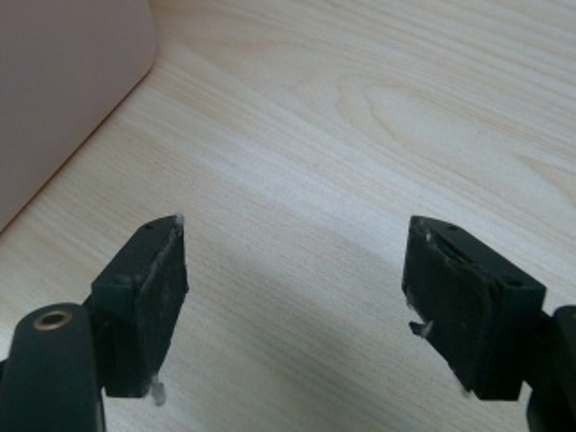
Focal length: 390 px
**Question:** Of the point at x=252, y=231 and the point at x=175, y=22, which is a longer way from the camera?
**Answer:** The point at x=175, y=22

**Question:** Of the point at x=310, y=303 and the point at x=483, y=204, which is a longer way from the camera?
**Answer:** The point at x=483, y=204

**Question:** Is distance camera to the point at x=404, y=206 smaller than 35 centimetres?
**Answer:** Yes

